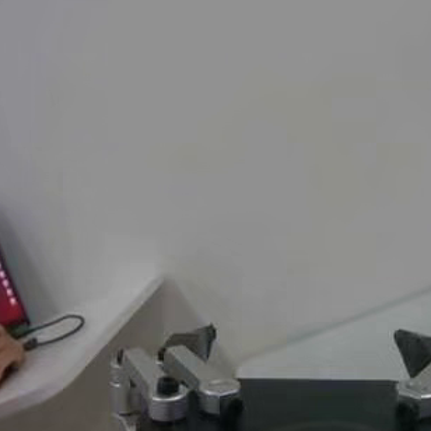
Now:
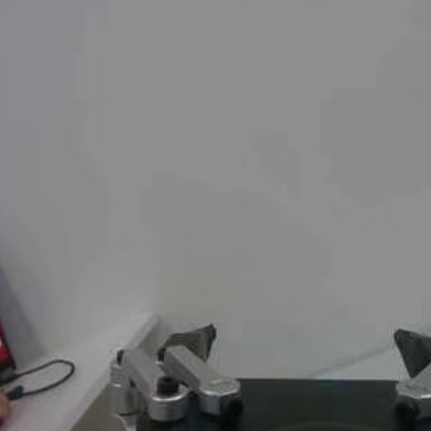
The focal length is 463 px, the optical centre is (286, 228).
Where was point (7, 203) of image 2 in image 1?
[17, 167]
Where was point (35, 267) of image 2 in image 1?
[46, 229]
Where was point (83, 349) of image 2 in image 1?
[92, 305]
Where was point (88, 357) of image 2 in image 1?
[97, 312]
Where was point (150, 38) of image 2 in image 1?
[152, 1]
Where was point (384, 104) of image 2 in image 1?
[383, 64]
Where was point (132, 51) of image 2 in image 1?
[134, 14]
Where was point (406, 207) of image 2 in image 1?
[405, 168]
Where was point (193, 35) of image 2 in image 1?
out of view
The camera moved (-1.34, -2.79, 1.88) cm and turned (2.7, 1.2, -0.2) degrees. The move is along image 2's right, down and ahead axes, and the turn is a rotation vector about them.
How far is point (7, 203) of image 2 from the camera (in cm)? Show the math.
In image 1: (17, 167)
Lens distortion: small
Without the rotation = (17, 167) rotated by (-2.7, -1.2, 0.2) degrees = (5, 187)
Disparity in y = 187 − 203 = -16 px
Pixels from centre = 187 − 228 = -41 px
Depth = (focal length × move down − pixels from centre × move ahead) ÷ disparity = (463 × (-2.79) − (-41) × 1.88) ÷ (-16) = (-1291.77 − (-77.08)) ÷ (-16) = -1214.69 ÷ (-16) = 75.9 cm
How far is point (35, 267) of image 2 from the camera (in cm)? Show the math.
In image 1: (46, 229)
Lens distortion: small
Without the rotation = (46, 229) rotated by (-2.7, -1.2, 0.2) degrees = (33, 250)
Disparity in y = 250 − 267 = -17 px
Pixels from centre = 250 − 228 = 22 px
Depth = (focal length × move down − pixels from centre × move ahead) ÷ disparity = (463 × (-2.79) − 22 × 1.88) ÷ (-17) = (-1291.77 − 41.36) ÷ (-17) = -1333.13 ÷ (-17) = 78.4 cm
